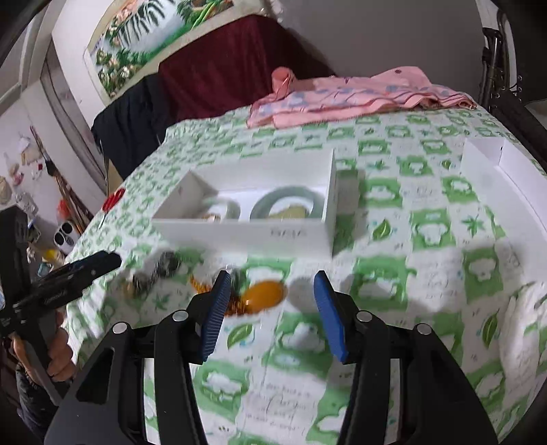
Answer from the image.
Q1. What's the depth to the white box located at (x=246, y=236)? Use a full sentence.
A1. Looking through the camera, the white box located at (x=246, y=236) is about 16.5 cm away.

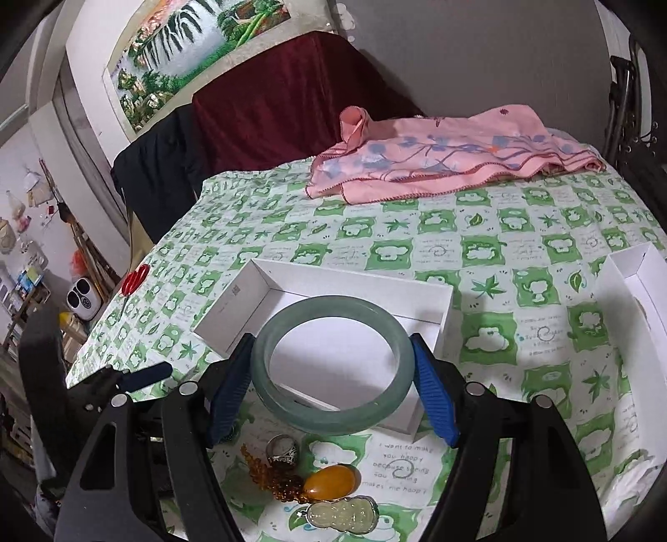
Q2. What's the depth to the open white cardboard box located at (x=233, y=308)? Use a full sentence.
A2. Looking through the camera, the open white cardboard box located at (x=233, y=308) is about 22.9 cm away.

